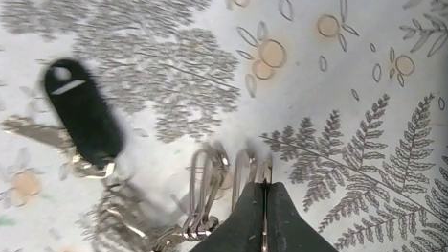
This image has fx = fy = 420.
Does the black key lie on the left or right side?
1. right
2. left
2

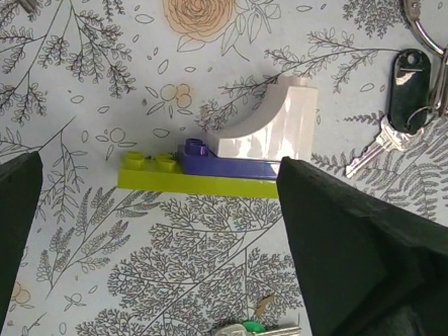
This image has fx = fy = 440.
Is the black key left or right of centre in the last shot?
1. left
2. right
2

